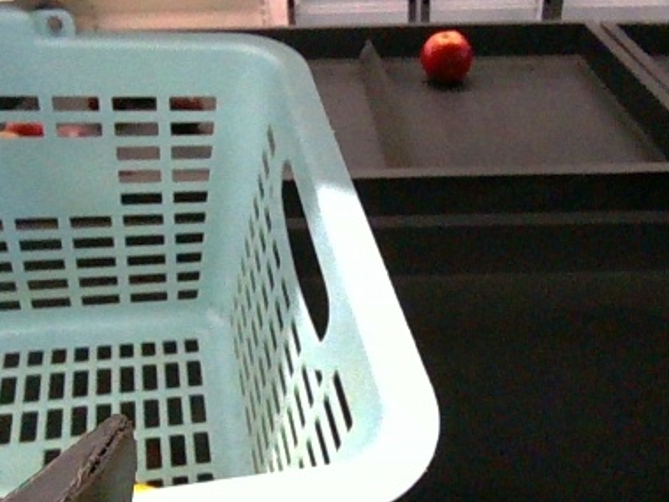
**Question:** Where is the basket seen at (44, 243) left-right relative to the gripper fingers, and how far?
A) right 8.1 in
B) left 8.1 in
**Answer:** B) left 8.1 in

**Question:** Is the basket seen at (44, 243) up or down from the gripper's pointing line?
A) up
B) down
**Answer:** B) down

